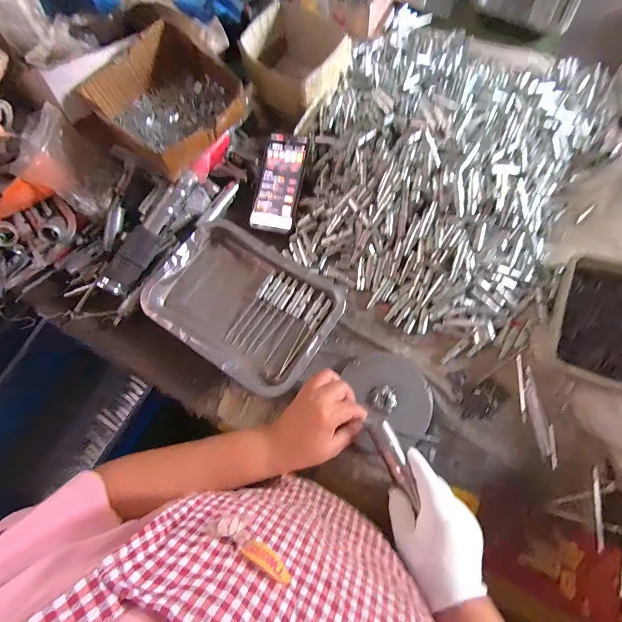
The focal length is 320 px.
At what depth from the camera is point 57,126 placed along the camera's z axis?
1.386 feet

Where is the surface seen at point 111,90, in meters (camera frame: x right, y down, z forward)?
(-0.287, -0.318, 0.455)

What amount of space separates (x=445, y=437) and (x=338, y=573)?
0.229 m

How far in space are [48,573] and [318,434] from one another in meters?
0.233

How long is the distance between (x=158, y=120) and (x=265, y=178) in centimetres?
18.2

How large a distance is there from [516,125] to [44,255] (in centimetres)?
71.4

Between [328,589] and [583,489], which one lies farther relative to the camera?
[583,489]

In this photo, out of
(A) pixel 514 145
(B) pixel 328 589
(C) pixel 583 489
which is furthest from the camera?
(A) pixel 514 145

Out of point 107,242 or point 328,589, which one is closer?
point 328,589

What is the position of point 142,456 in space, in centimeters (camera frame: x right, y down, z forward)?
(-19.9, 17.1, 37.1)

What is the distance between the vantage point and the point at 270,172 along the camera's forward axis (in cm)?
51.2

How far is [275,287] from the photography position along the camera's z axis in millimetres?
480

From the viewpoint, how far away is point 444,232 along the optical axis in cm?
44.6

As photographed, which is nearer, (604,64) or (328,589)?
(328,589)

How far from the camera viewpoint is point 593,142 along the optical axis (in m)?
0.534

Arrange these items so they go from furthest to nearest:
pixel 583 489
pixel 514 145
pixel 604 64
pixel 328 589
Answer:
1. pixel 604 64
2. pixel 514 145
3. pixel 583 489
4. pixel 328 589

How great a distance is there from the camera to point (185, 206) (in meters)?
0.503

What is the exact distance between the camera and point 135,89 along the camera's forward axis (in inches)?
18.69

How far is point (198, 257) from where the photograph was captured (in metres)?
0.494

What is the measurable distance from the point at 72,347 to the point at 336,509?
0.653 metres

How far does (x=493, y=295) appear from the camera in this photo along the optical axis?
17.42 inches

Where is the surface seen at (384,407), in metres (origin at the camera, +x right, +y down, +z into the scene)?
(0.097, 0.127, 0.417)

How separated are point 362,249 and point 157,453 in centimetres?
38.2
